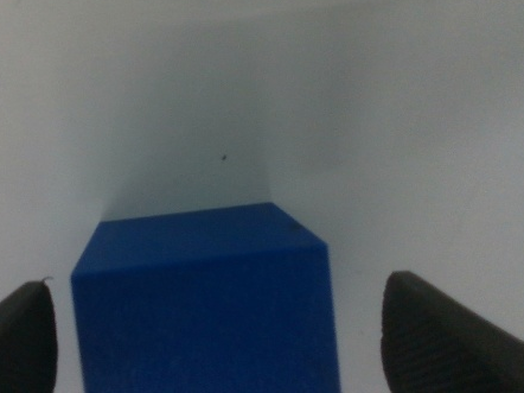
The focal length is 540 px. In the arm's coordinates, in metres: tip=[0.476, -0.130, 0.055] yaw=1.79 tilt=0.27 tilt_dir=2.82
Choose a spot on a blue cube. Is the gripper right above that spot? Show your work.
Blue cube: at (202, 290)
Where the gripper would land: (217, 319)
Offset right in the image ≈ -0.004 m
Offset up in the image ≈ 0.007 m
Image right, in the arm's axes = (cos(yaw), sin(yaw)) = (cos(1.79), sin(1.79)) = (-0.217, 0.976)
Image up, in the arm's axes = (-sin(yaw), cos(yaw)) = (-0.976, -0.217)
Move = offset right * image right + offset up * image up = -0.004 * (-0.217, 0.976) + 0.007 * (-0.976, -0.217) = (-0.006, -0.005) m
Target = tip + move = (0.476, -0.130) + (-0.006, -0.005) = (0.470, -0.135) m
Length of the move = sqrt((-0.006)^2 + (-0.005)^2) = 0.008 m
Lined up (within 0.02 m)? 0.008 < 0.02, so yes
